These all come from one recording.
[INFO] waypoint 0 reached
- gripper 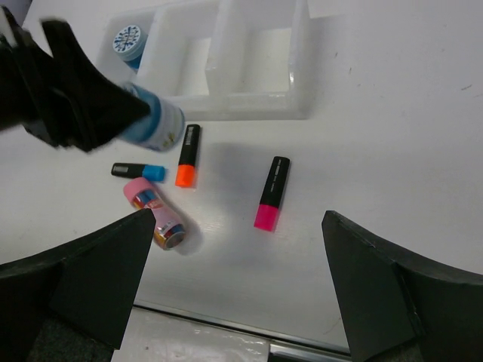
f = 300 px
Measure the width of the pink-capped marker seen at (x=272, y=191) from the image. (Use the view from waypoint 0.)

2.9 cm

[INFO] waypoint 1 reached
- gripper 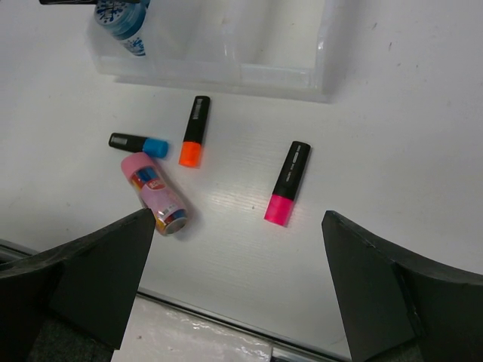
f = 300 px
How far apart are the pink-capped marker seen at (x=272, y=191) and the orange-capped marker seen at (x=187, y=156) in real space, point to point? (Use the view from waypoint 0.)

15.0 cm

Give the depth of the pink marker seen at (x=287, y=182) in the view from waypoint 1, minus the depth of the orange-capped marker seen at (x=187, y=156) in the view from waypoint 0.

-10.7 cm

